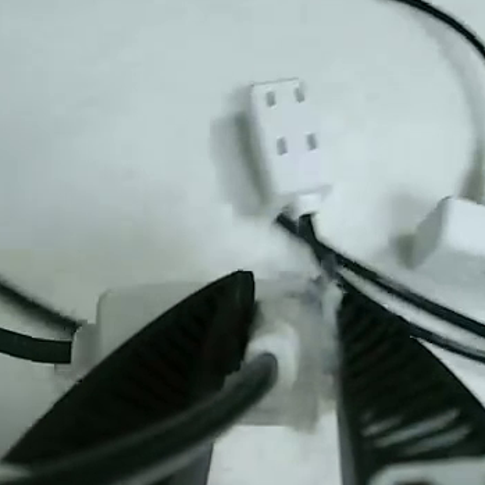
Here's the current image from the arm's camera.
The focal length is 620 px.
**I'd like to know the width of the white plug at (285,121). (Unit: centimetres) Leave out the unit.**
2.7

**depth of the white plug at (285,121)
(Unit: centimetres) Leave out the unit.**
23.9

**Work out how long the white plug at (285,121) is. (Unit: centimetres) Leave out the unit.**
5.3

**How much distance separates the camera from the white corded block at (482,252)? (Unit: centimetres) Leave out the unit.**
21.7

